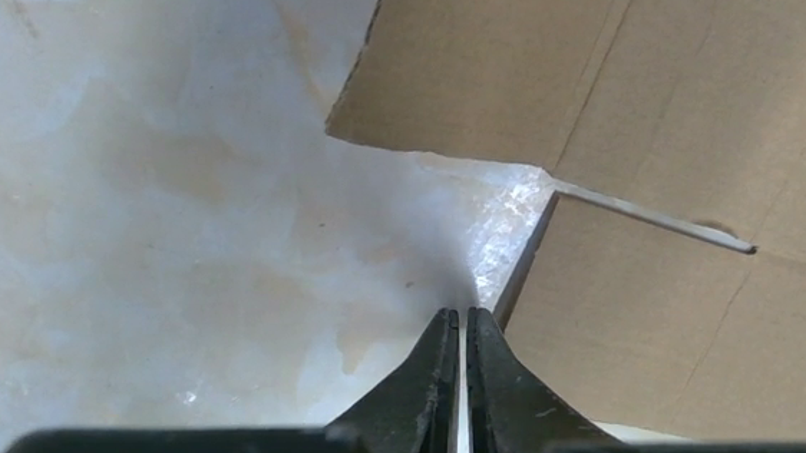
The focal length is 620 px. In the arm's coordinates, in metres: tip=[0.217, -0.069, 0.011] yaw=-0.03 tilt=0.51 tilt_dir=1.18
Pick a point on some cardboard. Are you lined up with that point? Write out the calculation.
Cardboard: pixel (647, 45)
Where the gripper would land: (460, 318)
Error right in the picture ~ 0.040 m
Error up in the picture ~ 0.063 m
Picture right, in the arm's axes = (cos(yaw), sin(yaw)) = (cos(-0.03), sin(-0.03)) = (1.000, -0.030)
Picture up, in the arm's axes = (-sin(yaw), cos(yaw)) = (0.030, 1.000)
Move = error right * picture right + error up * picture up = 0.040 * (1.000, -0.030) + 0.063 * (0.030, 1.000) = (0.042, 0.062) m
Goal = tip + move = (0.217, -0.069) + (0.042, 0.062) = (0.259, -0.007) m
Distance to move = sqrt(0.042**2 + 0.062**2) = 0.075 m
Lined up (within 0.02 m)? 0.075 >= 0.02, so no
